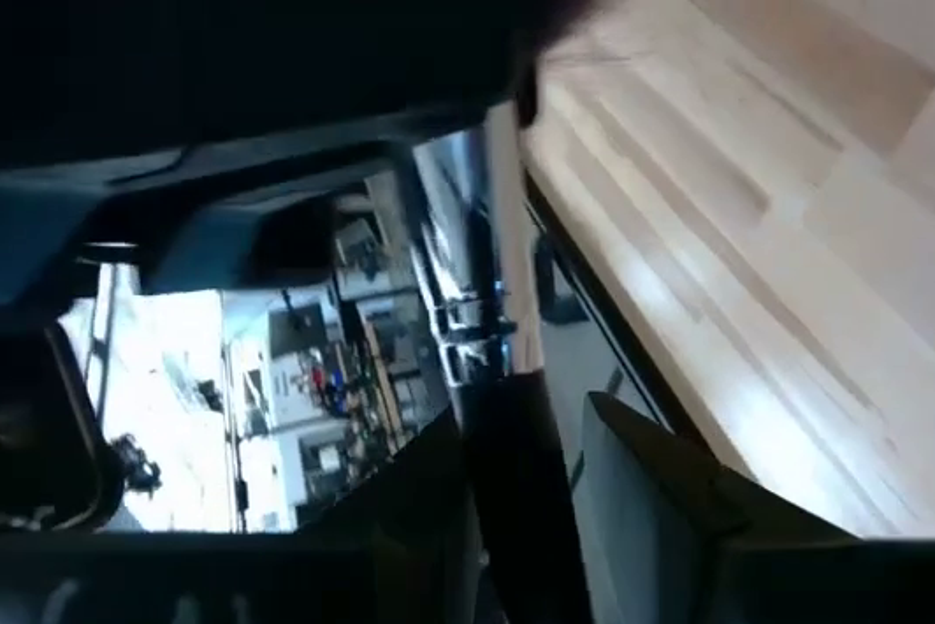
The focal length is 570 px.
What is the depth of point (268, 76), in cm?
6.2
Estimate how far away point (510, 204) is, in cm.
7.4
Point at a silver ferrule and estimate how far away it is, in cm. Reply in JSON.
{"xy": [473, 229], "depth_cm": 7.4}
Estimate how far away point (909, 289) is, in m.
0.249
